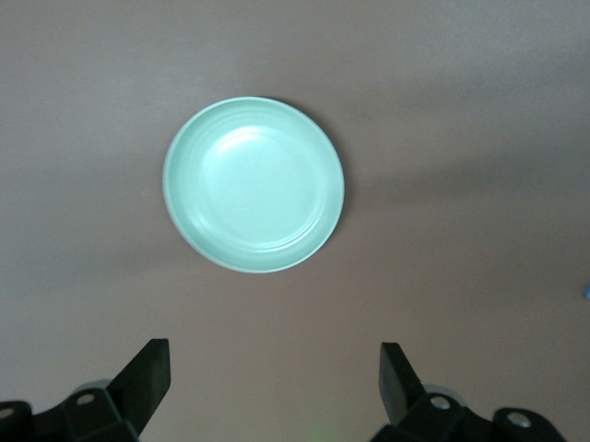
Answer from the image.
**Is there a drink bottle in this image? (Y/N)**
N

**Where in the image do you see the green plate, and how far from the camera (in m)?**
(253,184), 0.42 metres

**Distance of the surface at (548,63) from the lens? In m, please. A rough figure will do.**
0.36 metres

**what is distance of the surface at (168,76) to the camera
In m, please. A rough figure will do.**
0.38 metres

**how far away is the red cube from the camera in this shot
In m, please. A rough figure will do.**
not visible

